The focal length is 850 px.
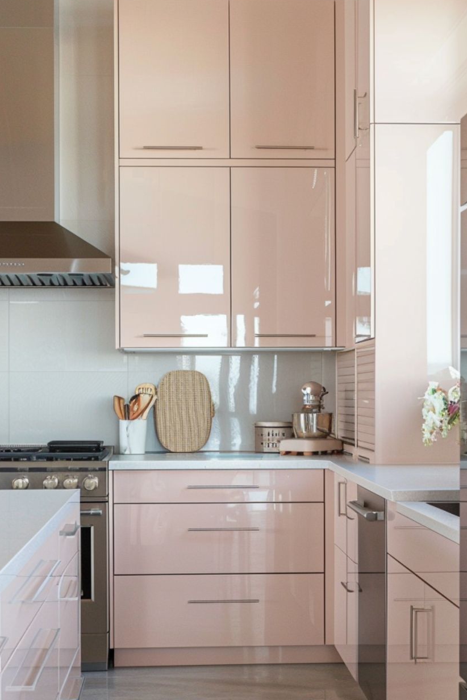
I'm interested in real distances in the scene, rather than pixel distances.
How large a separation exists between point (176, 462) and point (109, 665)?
0.91 m

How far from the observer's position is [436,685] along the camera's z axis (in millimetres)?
1929

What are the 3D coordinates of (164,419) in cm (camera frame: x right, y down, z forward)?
(-33, 33, 399)

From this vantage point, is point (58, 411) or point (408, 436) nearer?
point (408, 436)

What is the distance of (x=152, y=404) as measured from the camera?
3920mm

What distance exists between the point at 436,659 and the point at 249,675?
5.22ft

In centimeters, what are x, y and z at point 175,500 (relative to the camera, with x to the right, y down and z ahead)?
(-24, 62, 344)

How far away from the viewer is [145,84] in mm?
3740

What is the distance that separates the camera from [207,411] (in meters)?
4.01

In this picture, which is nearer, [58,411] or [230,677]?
[230,677]

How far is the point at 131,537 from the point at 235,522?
43cm

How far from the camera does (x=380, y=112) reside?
10.7 feet

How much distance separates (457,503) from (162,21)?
2.51 metres

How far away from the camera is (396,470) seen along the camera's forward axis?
9.72 ft

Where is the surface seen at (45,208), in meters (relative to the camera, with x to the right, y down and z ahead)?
(-0.83, -0.62, 3.79)

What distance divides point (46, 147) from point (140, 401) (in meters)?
1.20

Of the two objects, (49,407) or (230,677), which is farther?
(49,407)

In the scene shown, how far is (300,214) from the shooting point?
375cm

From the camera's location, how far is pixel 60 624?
1.99 meters

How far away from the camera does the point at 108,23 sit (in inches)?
163

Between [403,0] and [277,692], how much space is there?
104 inches
